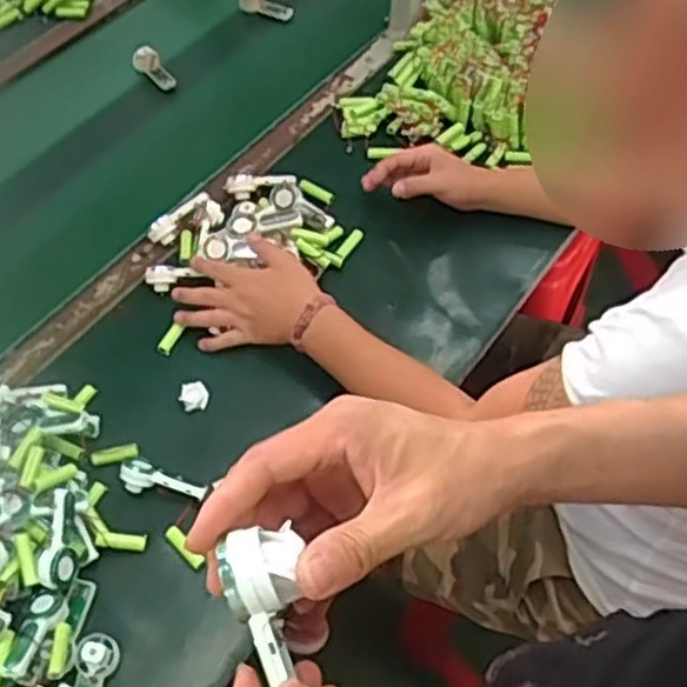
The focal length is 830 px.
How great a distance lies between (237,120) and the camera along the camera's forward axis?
1.356 m

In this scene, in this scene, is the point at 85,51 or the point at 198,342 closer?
the point at 198,342

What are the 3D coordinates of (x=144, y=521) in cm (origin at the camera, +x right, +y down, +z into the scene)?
(-20.9, 18.7, 85.3)

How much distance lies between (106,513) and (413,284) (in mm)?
483

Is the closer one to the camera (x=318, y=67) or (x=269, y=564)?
(x=269, y=564)

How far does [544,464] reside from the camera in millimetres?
399

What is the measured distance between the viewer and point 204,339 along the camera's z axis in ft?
3.253

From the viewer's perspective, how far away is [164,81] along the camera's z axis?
130.8cm

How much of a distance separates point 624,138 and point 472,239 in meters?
0.228

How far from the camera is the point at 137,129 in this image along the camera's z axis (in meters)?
1.277

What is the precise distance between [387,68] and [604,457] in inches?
39.98

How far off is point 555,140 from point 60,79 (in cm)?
75.2

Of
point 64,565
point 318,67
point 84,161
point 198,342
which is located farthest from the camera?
point 318,67

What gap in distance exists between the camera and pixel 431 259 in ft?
3.627

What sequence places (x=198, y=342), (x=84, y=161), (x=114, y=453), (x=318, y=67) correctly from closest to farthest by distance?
1. (x=114, y=453)
2. (x=198, y=342)
3. (x=84, y=161)
4. (x=318, y=67)

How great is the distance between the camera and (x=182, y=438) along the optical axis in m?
0.914

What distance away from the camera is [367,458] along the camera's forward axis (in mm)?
381

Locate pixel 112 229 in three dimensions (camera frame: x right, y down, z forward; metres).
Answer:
(-0.346, -0.170, 1.227)

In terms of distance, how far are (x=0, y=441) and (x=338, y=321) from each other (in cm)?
38.4

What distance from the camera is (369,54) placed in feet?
4.404

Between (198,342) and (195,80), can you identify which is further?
(195,80)

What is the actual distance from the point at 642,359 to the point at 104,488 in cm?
54.7

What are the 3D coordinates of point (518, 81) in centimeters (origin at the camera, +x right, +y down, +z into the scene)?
(24.5, -37.0, 121.0)
